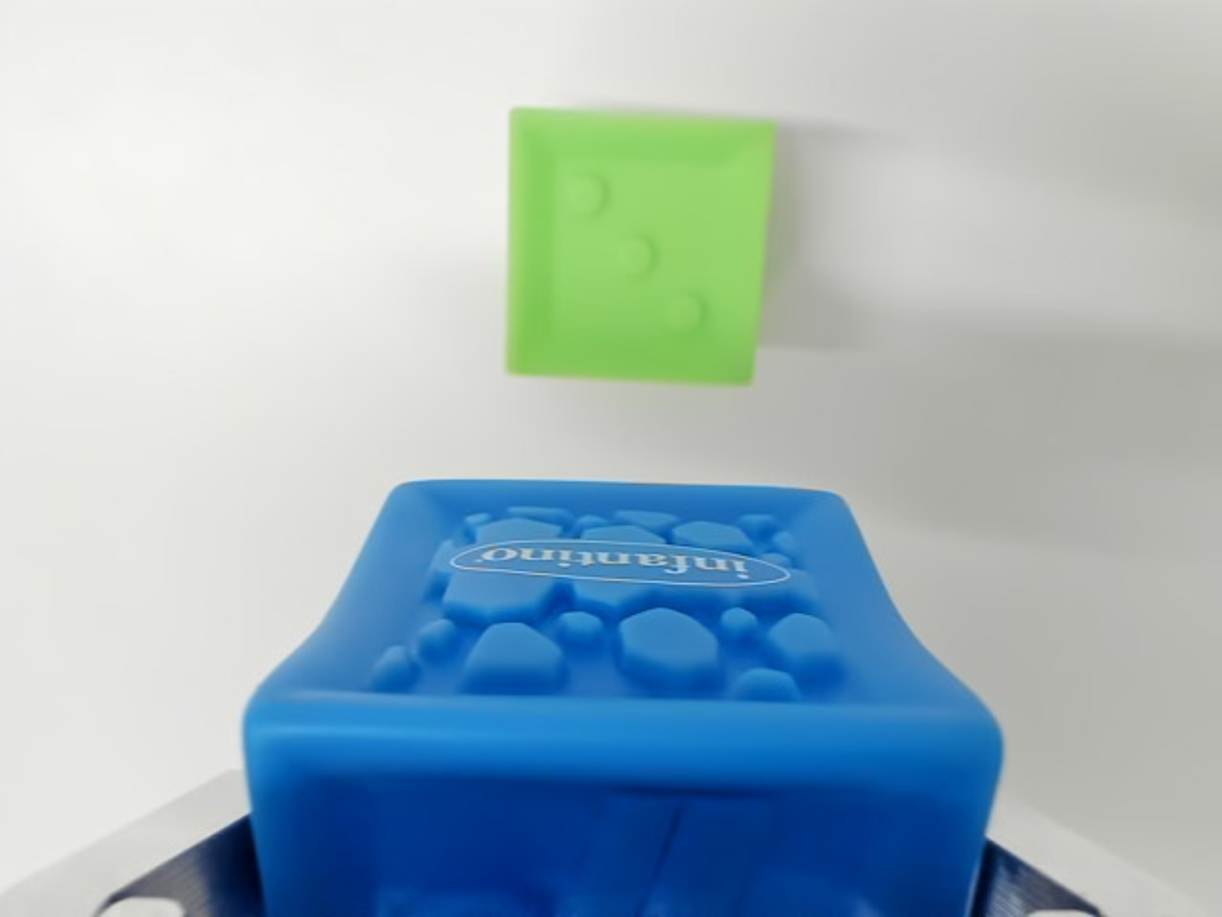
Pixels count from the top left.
How wide is the green cube, so I know how far to open the claw (cm)? Format: JSON -> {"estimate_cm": 5}
Out of the green cube and the white table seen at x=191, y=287, which one is the farther away? Format: JSON -> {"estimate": "white table"}
